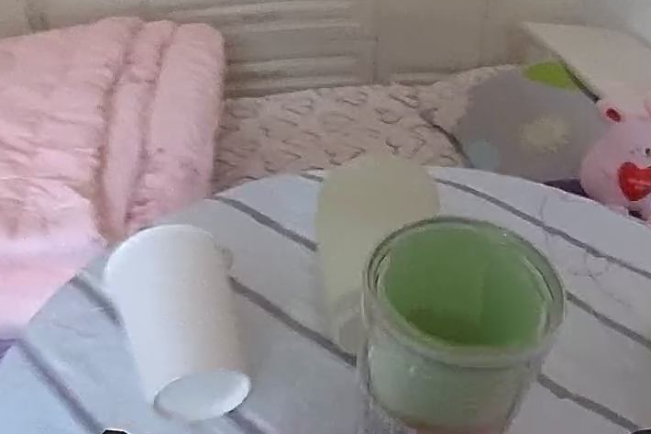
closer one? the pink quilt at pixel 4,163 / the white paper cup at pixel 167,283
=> white paper cup
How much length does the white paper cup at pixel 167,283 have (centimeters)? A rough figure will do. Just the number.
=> 10
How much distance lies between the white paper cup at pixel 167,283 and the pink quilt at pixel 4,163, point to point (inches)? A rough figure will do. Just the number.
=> 28
